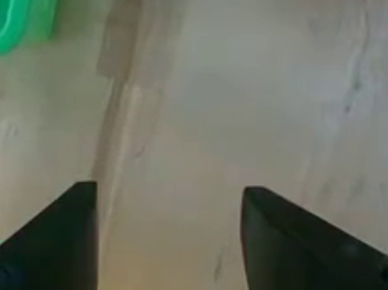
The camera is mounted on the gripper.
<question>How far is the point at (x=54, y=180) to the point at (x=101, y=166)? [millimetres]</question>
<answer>Looks like 16 mm.</answer>
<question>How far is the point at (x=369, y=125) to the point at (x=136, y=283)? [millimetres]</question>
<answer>Looks like 83 mm.</answer>
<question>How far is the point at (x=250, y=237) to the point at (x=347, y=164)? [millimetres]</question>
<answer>Looks like 80 mm.</answer>
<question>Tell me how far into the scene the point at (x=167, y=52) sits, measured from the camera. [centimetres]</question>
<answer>I'd estimate 17.9 cm.</answer>
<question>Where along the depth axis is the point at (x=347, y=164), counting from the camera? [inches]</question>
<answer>Around 6.9 in.</answer>
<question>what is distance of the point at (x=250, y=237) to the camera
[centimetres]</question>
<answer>The camera is 10.3 cm from the point at (x=250, y=237).</answer>
